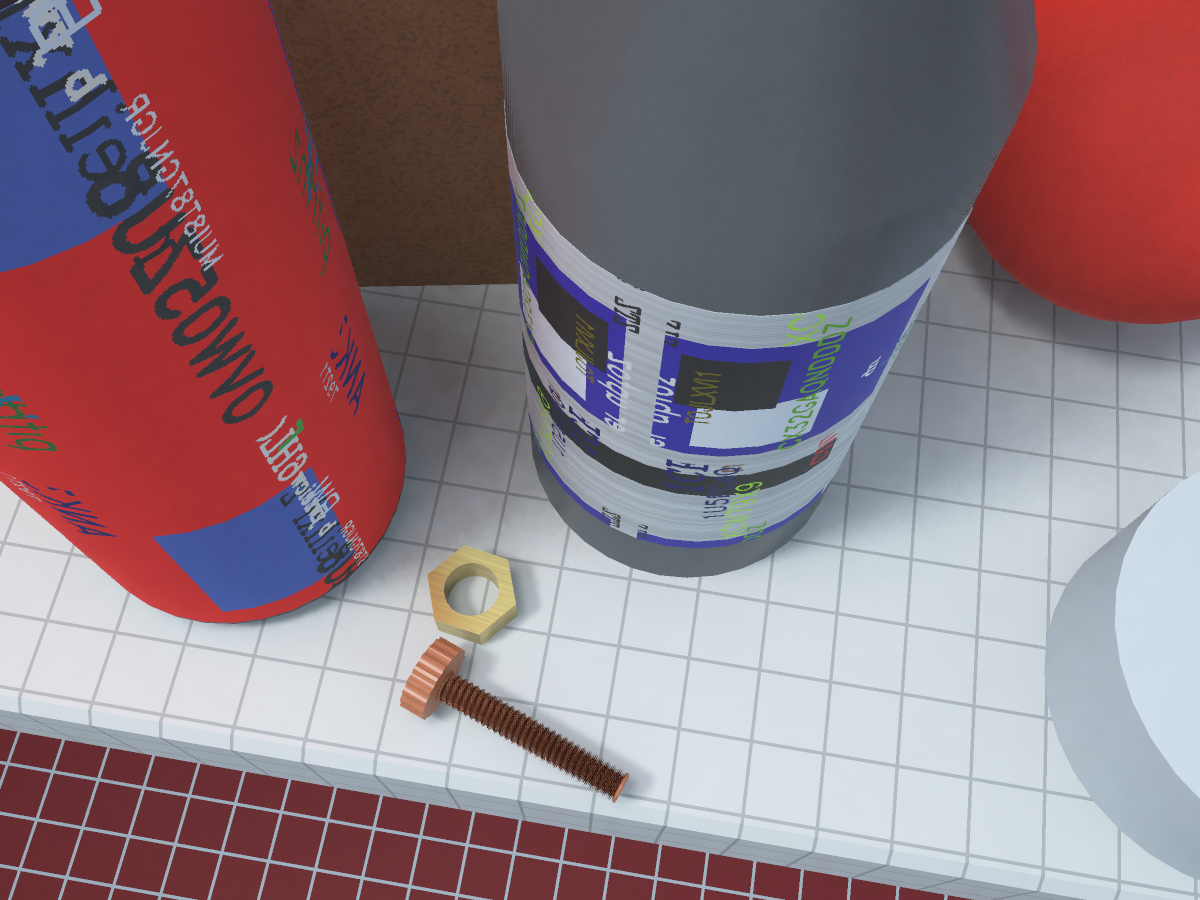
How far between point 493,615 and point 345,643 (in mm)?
25

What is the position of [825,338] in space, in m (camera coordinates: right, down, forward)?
(0.024, -0.012, 0.128)

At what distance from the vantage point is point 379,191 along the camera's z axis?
0.637 feet

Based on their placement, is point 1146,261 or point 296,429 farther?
point 1146,261

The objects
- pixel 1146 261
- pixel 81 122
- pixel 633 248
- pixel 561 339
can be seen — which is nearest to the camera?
pixel 81 122

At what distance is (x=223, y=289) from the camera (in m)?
0.118

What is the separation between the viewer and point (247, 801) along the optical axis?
108.7cm

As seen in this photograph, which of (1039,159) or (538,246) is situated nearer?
(538,246)

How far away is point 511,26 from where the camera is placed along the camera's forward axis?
114 millimetres

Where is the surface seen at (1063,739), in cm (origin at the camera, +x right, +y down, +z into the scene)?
(7.1, 4.5, 18.8)

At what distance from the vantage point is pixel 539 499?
20.5 centimetres

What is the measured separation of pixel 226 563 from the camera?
0.166 meters

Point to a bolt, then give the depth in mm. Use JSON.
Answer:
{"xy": [499, 717], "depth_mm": 182}

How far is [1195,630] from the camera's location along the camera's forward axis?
0.169 meters

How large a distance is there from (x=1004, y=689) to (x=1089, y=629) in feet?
0.067

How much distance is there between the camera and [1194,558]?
173 mm

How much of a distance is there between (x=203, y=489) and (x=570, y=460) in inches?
2.08

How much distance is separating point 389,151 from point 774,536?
0.083m
